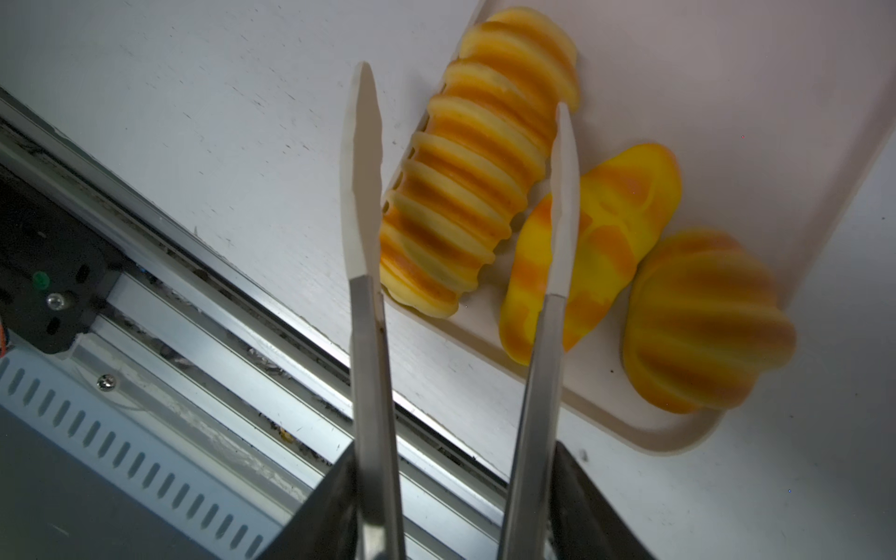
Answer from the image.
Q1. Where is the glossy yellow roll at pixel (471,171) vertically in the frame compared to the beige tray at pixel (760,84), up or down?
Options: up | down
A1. down

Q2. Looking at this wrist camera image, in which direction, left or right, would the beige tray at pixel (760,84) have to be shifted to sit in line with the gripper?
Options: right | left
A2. left

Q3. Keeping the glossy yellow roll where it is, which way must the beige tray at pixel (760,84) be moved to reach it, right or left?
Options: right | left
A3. left

